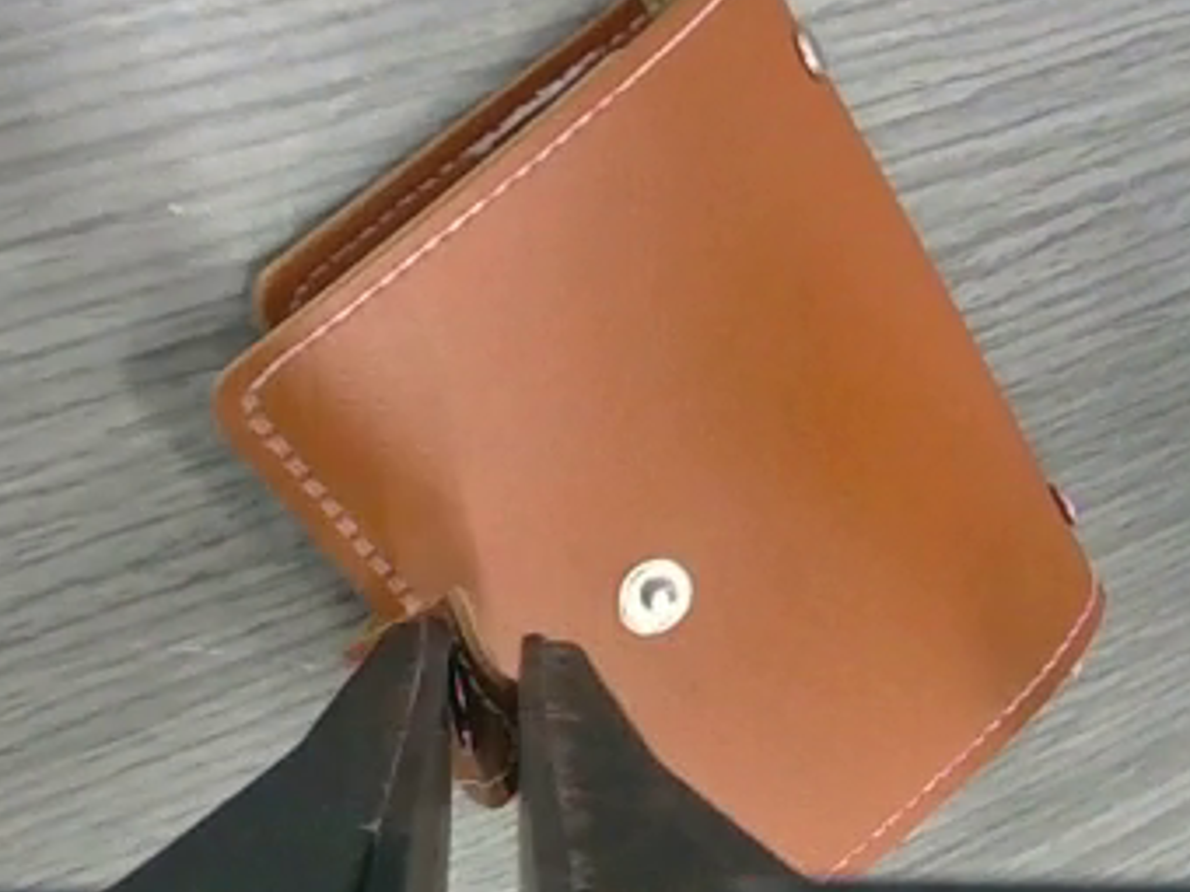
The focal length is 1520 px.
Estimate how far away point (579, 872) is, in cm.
8.6
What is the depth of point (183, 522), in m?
0.170
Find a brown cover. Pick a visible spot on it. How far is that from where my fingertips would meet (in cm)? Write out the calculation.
Where the fingertips would meet: at (470, 673), depth: about 14.9 cm
Brown cover: at (610, 358), depth: about 16.5 cm
Forward = object depth - fingertip depth = 16.5 - 14.9 = 1.6 cm
Right of the fingertips: about 1.5 cm
Down from the fingertips: about -3.2 cm
Total distance = sqrt(forward^2 + right^2 + down^2) = sqrt(1.6^2 + 1.5^2 + (-3.2)^2) = 3.9 cm
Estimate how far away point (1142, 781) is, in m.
0.237
